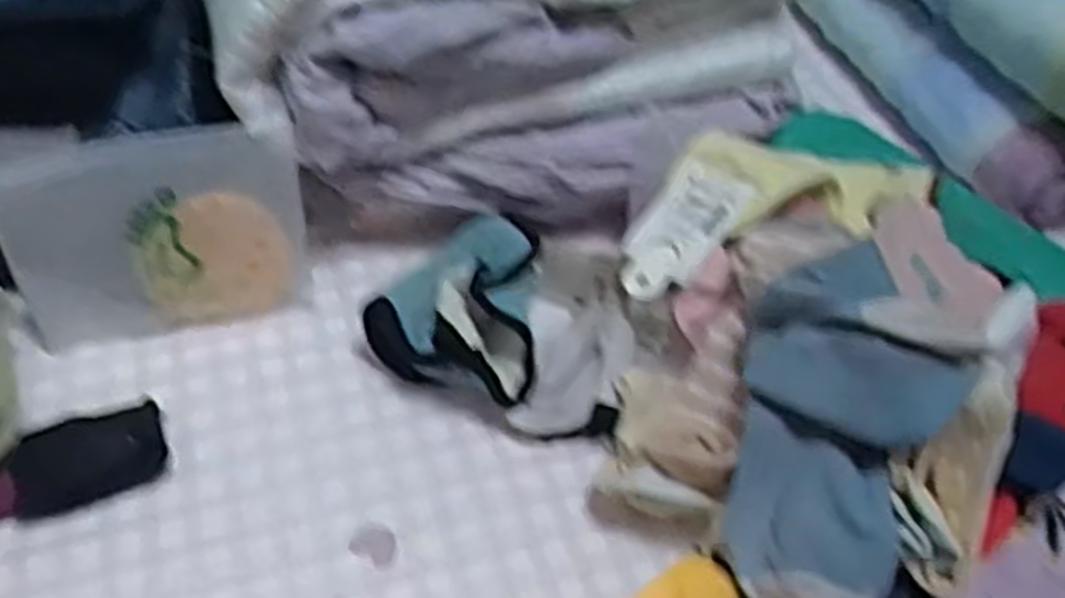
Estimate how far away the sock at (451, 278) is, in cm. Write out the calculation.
Edge pixels: (495, 215), (496, 403)
Actual size: about 11.1 cm
Size in the image = sqrt((496 - 495)^2 + (403 - 215)^2) = 188 px
Focal length: about 1000 px
Distance = focal length * actual size / size in the image = 1000 * 11.1 / 188 = 59.0 cm
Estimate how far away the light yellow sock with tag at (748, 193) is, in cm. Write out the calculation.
Edge pixels: (620, 272), (934, 177)
Actual size: about 19.3 cm
Size in the image = sqrt((934 - 620)^2 + (272 - 177)^2) = 328 px
Distance = focal length * actual size / size in the image = 1000 * 19.3 / 328 = 58.8 cm
